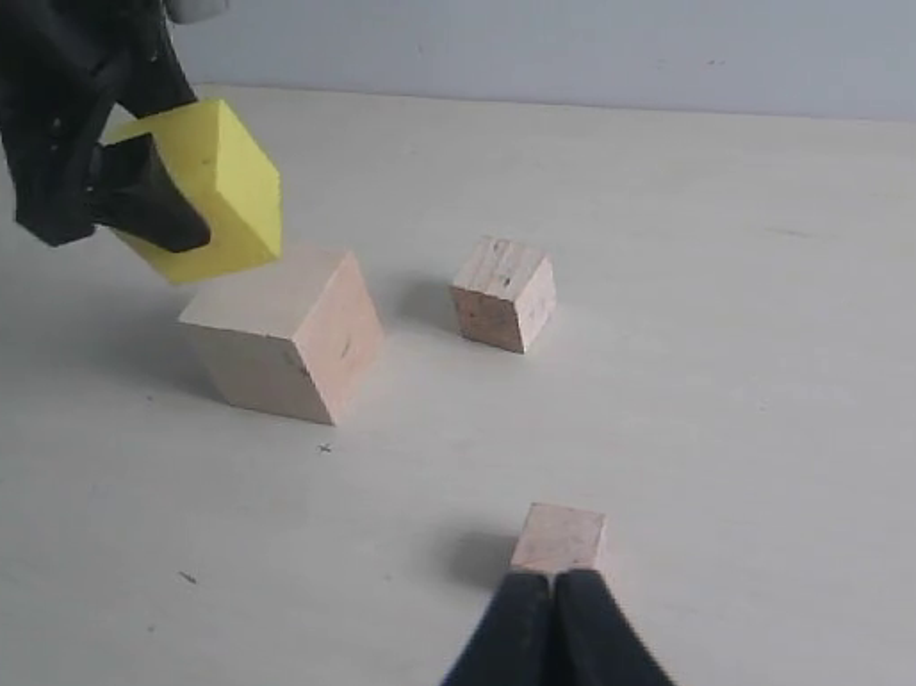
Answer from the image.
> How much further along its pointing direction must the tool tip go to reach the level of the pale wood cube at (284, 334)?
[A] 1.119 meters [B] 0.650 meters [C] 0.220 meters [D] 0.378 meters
[D] 0.378 meters
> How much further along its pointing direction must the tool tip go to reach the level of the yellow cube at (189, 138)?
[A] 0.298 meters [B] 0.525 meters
[A] 0.298 meters
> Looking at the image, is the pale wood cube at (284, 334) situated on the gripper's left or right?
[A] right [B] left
[B] left
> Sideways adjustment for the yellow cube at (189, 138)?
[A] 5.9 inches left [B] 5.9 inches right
[A] 5.9 inches left
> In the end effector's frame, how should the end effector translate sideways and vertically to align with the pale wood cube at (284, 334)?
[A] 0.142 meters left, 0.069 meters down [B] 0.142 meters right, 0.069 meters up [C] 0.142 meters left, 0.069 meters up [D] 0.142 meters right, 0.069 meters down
[A] 0.142 meters left, 0.069 meters down
